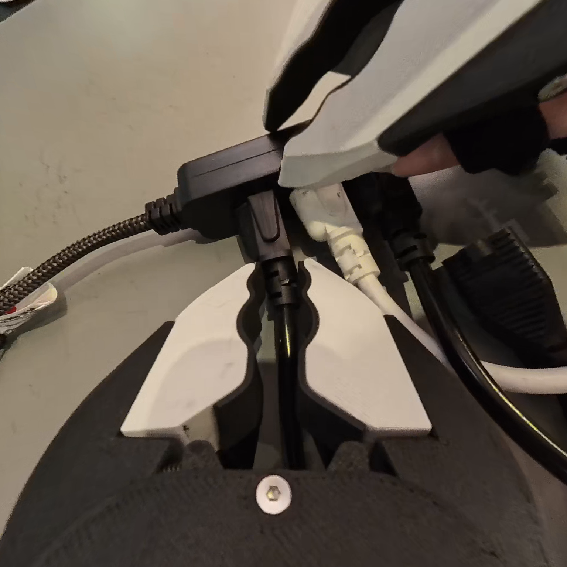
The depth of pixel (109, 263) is 18 cm.
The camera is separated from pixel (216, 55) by 22 cm.
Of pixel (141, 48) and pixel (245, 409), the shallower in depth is pixel (245, 409).
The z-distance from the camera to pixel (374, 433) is 6 cm.
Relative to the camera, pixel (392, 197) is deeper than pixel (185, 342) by 4 cm.
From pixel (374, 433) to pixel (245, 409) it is 3 cm.
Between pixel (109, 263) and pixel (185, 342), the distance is 12 cm.
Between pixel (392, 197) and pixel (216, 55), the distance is 18 cm.
